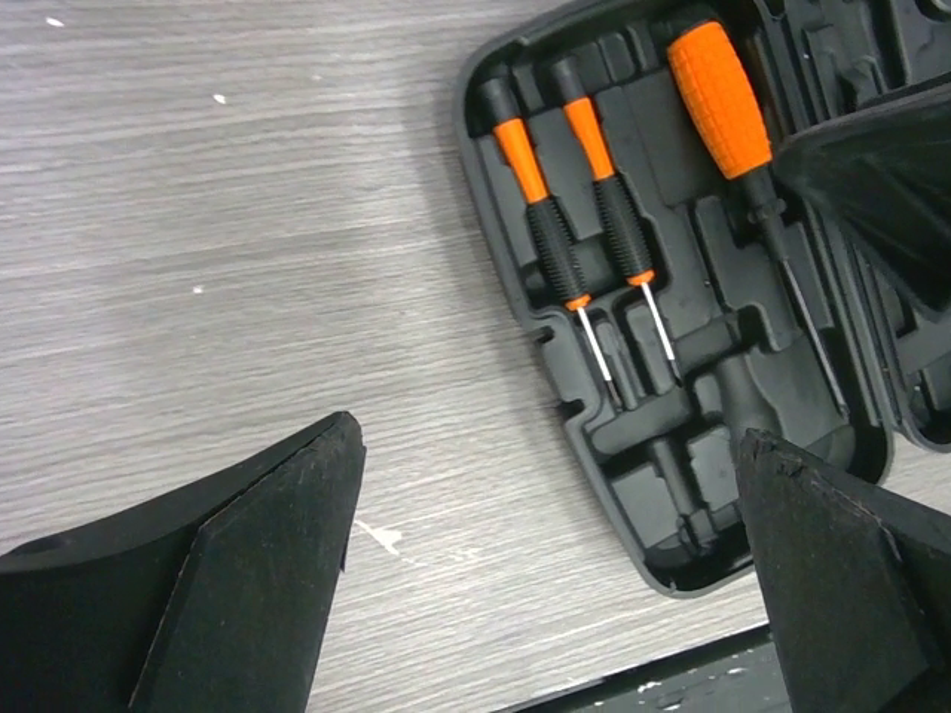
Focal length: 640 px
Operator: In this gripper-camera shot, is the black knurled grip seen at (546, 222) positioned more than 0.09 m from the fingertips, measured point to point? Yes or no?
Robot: Yes
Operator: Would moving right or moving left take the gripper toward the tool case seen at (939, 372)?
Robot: Right
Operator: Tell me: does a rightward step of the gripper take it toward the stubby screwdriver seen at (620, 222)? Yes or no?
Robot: Yes
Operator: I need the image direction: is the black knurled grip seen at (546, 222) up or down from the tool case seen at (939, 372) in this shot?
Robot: Up
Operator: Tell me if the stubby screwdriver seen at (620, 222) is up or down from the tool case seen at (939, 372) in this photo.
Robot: Up
